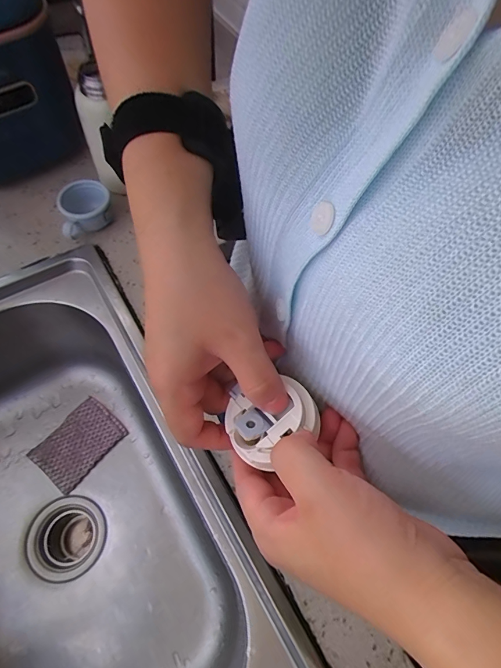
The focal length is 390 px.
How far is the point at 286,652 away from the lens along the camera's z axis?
355 mm

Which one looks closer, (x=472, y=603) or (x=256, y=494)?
(x=472, y=603)

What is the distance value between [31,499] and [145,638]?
256mm

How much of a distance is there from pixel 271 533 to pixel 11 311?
0.49 metres

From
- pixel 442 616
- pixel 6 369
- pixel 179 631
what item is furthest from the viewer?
pixel 6 369

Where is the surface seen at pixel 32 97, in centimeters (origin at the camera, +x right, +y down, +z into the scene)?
(-28.7, -31.1, 51.4)

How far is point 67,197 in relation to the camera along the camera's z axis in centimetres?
54.6

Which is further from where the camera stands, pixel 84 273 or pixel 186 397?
pixel 84 273

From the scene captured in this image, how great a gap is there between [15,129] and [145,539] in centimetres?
61.2

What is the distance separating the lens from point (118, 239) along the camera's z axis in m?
0.57

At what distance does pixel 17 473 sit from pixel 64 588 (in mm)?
179

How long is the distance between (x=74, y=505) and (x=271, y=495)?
1.651ft

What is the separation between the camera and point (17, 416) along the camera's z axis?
0.64 m

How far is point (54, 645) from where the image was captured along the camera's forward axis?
51.0 cm

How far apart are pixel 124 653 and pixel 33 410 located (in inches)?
14.69

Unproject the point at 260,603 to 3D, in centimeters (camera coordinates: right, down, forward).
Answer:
(1.0, 25.7, 37.2)

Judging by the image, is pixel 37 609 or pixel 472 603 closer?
pixel 472 603

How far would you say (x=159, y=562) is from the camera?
551 millimetres

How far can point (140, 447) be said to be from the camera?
62.2 centimetres

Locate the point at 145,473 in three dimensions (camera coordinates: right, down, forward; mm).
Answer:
(-164, 216, 606)

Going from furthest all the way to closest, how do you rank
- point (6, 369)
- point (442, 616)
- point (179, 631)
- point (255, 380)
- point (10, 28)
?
point (6, 369)
point (179, 631)
point (10, 28)
point (255, 380)
point (442, 616)

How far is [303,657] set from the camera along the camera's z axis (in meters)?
0.35

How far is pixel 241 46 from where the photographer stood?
0.17m
